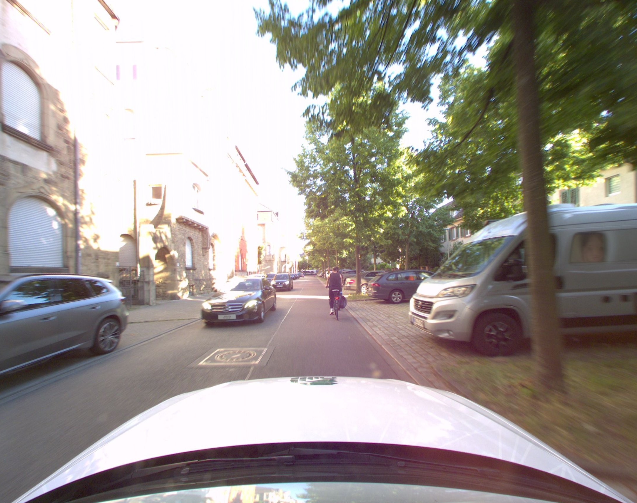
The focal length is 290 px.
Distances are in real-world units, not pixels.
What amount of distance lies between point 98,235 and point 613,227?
14.5m

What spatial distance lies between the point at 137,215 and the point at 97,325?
13637 millimetres

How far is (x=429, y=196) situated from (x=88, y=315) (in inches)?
256

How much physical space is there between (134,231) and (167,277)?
131 inches

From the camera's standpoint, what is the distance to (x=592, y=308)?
4.78 meters

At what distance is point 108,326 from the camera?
5.61 meters

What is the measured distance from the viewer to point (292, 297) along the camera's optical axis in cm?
1754

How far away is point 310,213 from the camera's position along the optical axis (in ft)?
51.5

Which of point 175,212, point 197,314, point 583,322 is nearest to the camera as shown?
point 583,322

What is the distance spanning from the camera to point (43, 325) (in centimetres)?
420

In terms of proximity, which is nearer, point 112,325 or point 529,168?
point 529,168

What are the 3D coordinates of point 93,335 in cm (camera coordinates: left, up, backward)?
(427, -157, -518)

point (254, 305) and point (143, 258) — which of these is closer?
point (254, 305)

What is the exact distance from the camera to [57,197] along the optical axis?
8.99 m

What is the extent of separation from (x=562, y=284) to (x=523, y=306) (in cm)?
77

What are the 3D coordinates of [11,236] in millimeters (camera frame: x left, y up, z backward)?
(8524, 421, -7685)

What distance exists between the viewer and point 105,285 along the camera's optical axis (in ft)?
19.7

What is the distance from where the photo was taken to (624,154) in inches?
139

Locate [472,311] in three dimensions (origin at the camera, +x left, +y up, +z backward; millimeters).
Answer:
(-2545, -992, -4751)

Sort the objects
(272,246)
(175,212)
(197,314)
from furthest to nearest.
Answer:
(272,246) > (175,212) > (197,314)

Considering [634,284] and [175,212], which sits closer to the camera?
[634,284]

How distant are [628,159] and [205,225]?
68.1 ft

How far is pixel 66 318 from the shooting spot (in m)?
4.64
